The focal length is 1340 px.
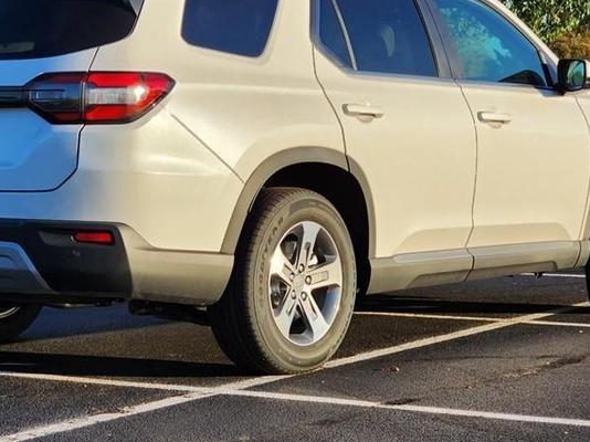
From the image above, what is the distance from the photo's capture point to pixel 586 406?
5692 millimetres

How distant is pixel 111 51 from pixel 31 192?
2.19ft

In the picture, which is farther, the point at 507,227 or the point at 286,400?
the point at 507,227

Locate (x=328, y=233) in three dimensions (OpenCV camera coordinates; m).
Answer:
(0.16, 0.06, 6.27)

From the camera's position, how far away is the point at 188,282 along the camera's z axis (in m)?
5.66

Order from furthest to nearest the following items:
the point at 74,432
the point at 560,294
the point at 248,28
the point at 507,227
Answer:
the point at 560,294
the point at 507,227
the point at 248,28
the point at 74,432

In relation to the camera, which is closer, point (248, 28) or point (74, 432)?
point (74, 432)

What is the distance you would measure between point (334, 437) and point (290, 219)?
127cm

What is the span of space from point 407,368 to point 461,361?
1.12ft

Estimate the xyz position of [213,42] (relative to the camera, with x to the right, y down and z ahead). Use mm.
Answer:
(-357, -784, 5859)

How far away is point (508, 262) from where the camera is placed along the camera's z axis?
736 cm

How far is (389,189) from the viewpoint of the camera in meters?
6.56

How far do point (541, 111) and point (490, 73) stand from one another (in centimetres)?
40

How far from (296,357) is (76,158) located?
1.47m

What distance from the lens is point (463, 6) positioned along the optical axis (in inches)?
294

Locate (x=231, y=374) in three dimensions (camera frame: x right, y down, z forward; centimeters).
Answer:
(-30, 72, 632)

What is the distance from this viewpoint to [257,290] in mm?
5921

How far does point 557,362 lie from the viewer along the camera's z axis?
6.69 m

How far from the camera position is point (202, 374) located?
20.8 feet

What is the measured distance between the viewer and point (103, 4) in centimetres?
564

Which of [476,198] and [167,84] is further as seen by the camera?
[476,198]

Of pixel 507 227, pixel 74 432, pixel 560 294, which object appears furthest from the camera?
pixel 560 294

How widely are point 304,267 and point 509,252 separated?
5.30 feet
